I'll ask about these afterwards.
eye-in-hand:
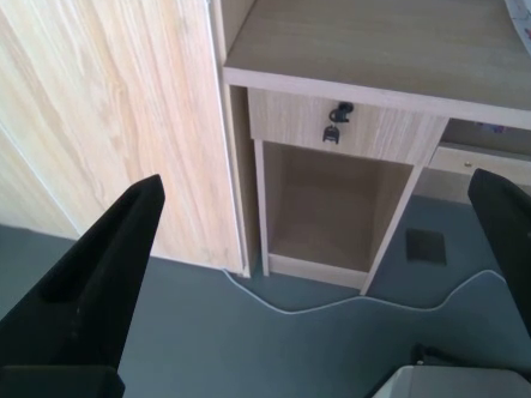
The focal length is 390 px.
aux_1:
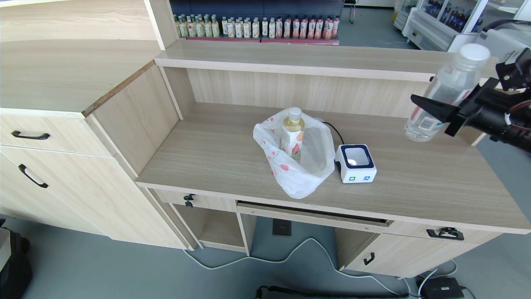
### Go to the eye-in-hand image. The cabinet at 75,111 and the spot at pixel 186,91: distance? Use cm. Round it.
20

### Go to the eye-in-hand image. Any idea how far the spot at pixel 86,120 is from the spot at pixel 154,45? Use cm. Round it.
20

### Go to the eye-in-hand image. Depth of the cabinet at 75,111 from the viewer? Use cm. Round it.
62

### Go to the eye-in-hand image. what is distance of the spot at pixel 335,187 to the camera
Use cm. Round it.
103

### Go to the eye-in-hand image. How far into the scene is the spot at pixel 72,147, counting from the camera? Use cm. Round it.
69

